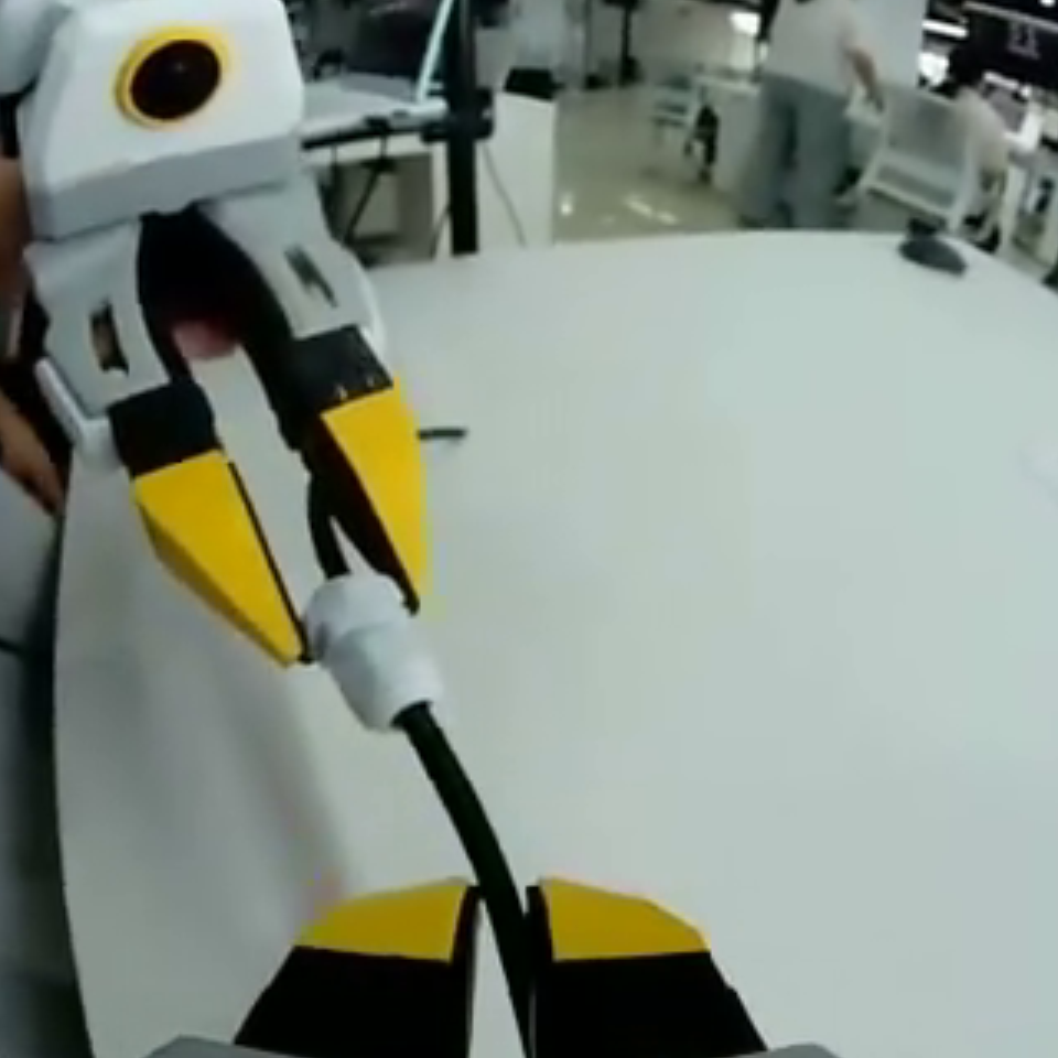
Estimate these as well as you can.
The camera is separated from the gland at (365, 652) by 13 centimeters.
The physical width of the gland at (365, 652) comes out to 2 centimeters.
